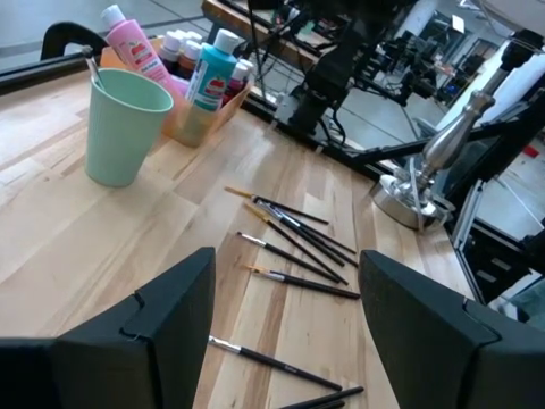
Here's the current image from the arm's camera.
| less depth (the spot at [454, 77] vs the spot at [420, 370]) | The spot at [420, 370]. |
| the spot at [217, 134] distance from lens | 63.2 cm. |
| closer to camera (the spot at [372, 133] vs the spot at [321, 82]) | The spot at [321, 82]. |
| the spot at [493, 390] depth from viewpoint | 5.6 cm. |
| the spot at [458, 358] range from camera | 6.3 cm. |
